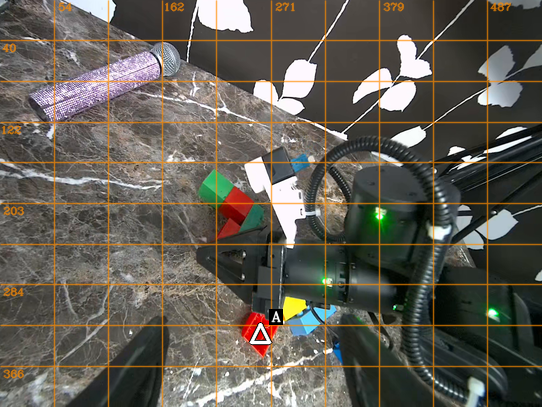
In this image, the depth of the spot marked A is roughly 280 millimetres.
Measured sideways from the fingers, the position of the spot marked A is 12 millimetres right.
